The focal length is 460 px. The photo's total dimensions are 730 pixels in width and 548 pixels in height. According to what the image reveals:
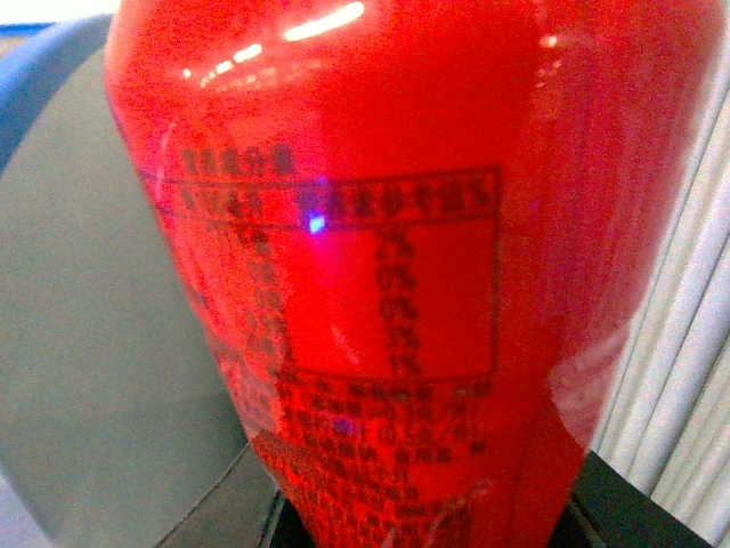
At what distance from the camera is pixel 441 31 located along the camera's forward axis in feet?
0.15

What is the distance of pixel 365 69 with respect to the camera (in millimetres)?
46

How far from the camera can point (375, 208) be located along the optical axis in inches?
1.91

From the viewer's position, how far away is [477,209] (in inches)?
1.89

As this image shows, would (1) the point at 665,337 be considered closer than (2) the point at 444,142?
No

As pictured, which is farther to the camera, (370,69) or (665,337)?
(665,337)

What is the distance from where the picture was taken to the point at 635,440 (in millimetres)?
471

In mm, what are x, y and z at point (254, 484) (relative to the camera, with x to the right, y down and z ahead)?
(-17, 31, 68)

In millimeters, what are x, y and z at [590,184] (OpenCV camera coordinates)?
(25, -10, 50)

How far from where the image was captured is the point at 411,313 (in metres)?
0.05

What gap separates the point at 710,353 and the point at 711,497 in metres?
0.13

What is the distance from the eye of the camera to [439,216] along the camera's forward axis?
0.157 feet

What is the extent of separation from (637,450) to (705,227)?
0.831ft

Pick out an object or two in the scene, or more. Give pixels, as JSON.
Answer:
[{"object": "drink", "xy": [342, 275]}]

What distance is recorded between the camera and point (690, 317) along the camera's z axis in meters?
0.38
